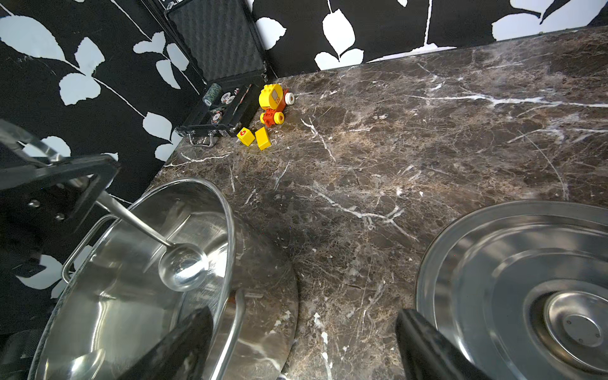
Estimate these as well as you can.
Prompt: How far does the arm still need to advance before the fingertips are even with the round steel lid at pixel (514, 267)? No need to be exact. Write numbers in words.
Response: eleven centimetres

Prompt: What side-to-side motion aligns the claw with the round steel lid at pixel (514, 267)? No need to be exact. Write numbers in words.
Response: twenty-three centimetres right

